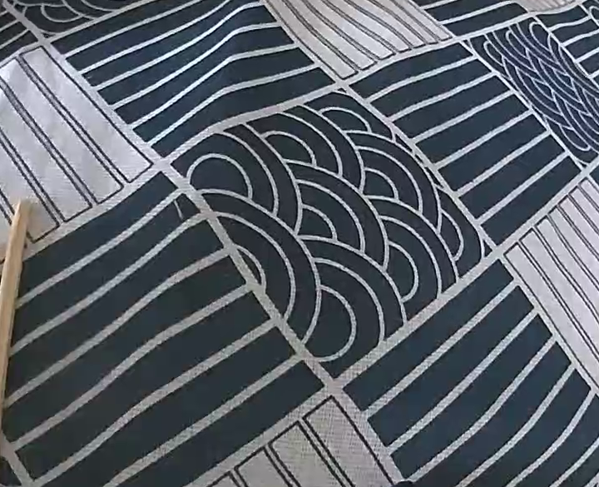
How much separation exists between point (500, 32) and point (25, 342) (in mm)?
239

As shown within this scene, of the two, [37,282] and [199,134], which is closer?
[37,282]

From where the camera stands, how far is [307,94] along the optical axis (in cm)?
16.7

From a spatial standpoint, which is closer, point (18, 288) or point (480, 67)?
point (18, 288)

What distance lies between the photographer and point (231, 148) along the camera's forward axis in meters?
0.15

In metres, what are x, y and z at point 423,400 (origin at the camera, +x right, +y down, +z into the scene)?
(0.034, 0.039, 0.128)

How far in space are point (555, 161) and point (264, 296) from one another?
136 millimetres

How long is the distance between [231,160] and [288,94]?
3.5cm

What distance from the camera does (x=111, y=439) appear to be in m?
0.10

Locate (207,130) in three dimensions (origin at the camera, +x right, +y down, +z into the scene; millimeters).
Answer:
(-26, -35, 151)

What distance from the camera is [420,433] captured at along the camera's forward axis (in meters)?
0.12

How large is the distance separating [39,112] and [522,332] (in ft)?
0.53

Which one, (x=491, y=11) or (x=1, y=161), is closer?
(x=1, y=161)

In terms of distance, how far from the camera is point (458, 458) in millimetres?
123

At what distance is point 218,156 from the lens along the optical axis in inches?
5.79

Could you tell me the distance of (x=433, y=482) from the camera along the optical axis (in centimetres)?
11.9

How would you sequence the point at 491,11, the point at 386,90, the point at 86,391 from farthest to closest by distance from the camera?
the point at 491,11
the point at 386,90
the point at 86,391

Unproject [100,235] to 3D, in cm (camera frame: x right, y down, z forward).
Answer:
(-5.2, -0.3, 12.8)

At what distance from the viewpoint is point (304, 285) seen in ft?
0.44

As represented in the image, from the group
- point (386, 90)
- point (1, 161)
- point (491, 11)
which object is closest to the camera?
point (1, 161)

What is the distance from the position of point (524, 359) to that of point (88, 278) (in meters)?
0.13

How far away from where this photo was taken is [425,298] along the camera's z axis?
0.464 ft
